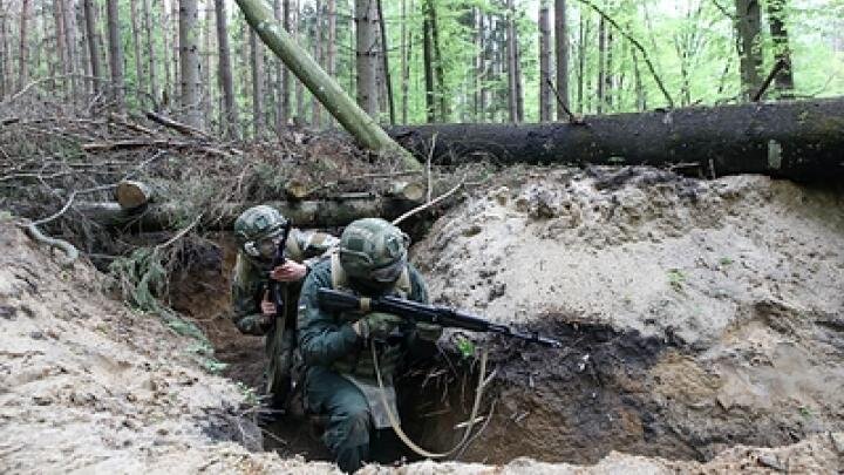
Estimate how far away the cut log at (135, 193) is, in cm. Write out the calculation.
Opposite edges: (114, 194), (151, 194)
True span ~ 33.5 cm
Span in the image = 151 - 114 = 37 px
Focal length ~ 770 px
Distance = focal length * true span / span in the image = 770 * 33.5 / 37 = 697.2 cm
